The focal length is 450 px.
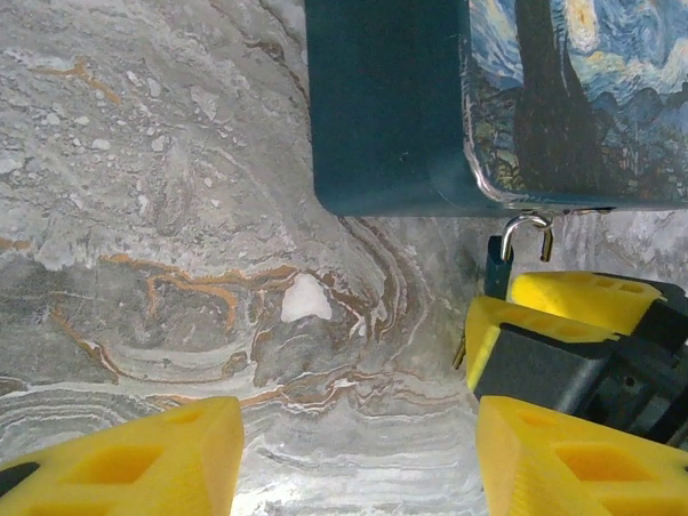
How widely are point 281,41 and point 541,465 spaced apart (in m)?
0.15

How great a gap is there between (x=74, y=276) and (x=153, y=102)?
0.185ft

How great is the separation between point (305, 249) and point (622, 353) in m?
0.11

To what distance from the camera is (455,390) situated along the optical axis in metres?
0.21

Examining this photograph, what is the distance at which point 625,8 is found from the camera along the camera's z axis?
0.525ft

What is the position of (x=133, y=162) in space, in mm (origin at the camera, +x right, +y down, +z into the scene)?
(-62, -28, 132)

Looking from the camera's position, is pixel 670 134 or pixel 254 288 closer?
pixel 254 288

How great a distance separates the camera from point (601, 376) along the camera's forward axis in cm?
14.7

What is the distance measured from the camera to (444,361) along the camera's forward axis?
20.9 cm

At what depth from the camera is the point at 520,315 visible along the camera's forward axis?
0.588 ft

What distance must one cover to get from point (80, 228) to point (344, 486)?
13.2 centimetres

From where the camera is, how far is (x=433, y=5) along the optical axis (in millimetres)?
112

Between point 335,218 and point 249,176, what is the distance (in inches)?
1.48

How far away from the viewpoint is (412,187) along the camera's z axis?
0.12m

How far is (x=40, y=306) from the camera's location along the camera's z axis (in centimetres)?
11.8

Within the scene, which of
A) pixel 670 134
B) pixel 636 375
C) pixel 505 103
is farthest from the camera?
pixel 670 134

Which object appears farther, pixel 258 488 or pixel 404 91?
pixel 258 488

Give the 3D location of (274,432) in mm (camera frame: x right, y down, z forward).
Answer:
(-24, 61, 158)

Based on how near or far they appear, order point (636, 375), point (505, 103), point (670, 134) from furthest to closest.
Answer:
point (670, 134), point (636, 375), point (505, 103)

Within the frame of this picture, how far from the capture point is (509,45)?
0.12 meters

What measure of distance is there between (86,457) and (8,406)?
0.07 m

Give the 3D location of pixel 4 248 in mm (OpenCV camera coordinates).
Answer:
(-86, -2, 114)
